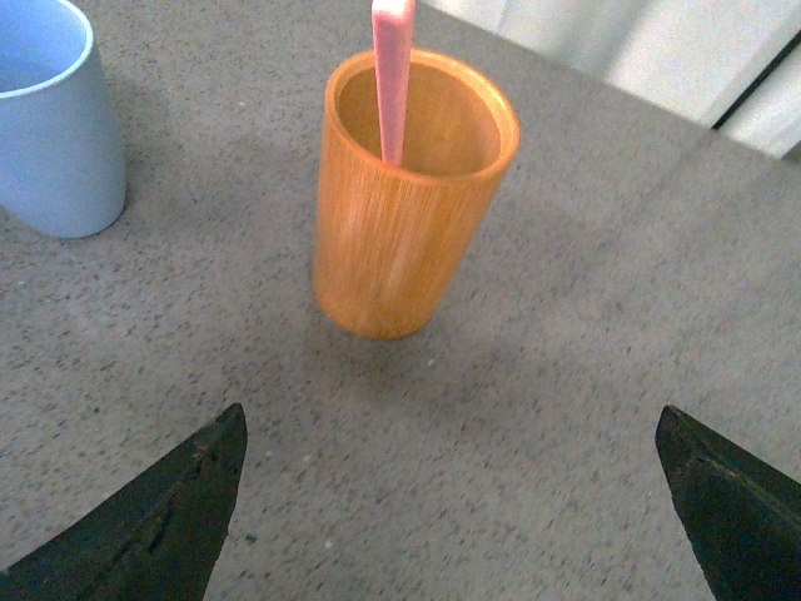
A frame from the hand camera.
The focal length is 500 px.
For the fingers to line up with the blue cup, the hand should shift 15.3 cm left.
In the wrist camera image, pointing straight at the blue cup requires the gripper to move up.
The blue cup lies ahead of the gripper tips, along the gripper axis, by 13.9 cm.
